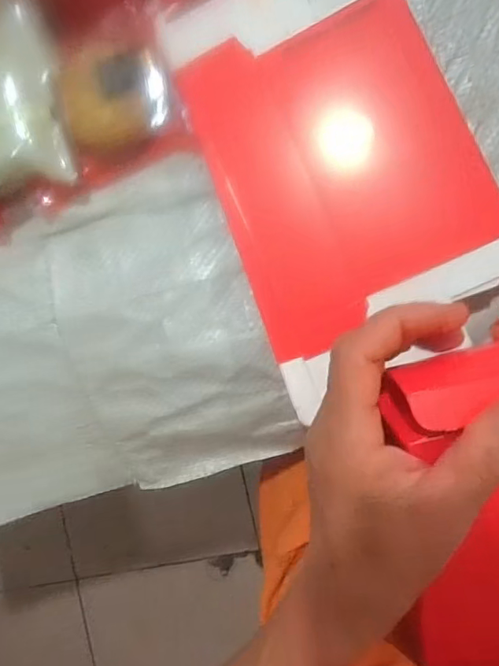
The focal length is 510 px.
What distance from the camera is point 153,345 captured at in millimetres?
347

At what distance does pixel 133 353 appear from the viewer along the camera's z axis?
0.351 m

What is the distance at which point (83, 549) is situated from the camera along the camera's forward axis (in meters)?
1.089

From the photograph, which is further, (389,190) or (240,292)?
(240,292)

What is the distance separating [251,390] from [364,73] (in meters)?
0.214

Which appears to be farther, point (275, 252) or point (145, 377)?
point (145, 377)

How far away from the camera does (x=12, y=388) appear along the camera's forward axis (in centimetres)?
37.6

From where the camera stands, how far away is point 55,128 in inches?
13.13

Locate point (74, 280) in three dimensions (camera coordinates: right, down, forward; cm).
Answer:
(-12.5, -3.7, 36.1)

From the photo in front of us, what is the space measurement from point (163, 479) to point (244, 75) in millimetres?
301

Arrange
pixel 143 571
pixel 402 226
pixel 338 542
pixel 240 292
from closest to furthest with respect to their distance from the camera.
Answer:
pixel 338 542
pixel 402 226
pixel 240 292
pixel 143 571

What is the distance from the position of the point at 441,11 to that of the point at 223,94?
0.147m

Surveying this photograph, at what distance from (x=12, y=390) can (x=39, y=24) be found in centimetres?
25.0

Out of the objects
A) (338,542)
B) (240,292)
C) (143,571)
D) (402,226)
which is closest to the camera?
(338,542)

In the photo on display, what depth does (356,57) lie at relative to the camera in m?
0.309

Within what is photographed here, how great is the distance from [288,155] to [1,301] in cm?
23.1

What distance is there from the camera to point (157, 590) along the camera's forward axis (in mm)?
1120

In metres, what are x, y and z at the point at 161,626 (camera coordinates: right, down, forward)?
(-0.194, 0.648, 1.119)

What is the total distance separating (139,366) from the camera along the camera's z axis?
1.157ft

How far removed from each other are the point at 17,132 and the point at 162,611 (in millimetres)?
1086

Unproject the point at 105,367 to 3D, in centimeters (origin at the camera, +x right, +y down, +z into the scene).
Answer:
(-10.2, 2.4, 35.8)

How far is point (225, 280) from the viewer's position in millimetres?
342

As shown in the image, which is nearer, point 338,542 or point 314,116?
point 338,542
